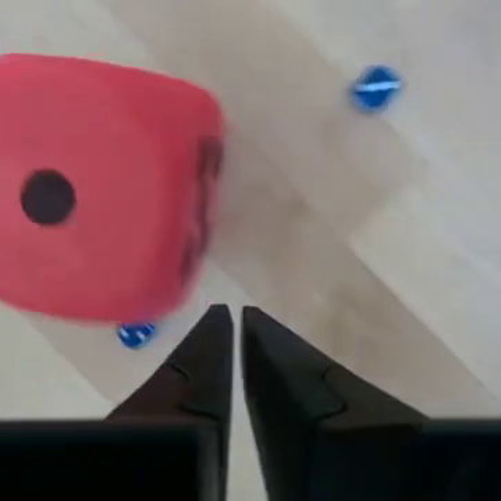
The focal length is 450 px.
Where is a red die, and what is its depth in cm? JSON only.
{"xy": [82, 159], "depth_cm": 12.3}
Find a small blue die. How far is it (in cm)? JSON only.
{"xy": [376, 85], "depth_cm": 18.0}
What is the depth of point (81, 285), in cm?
13.2
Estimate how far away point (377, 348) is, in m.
0.208
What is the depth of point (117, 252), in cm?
12.9
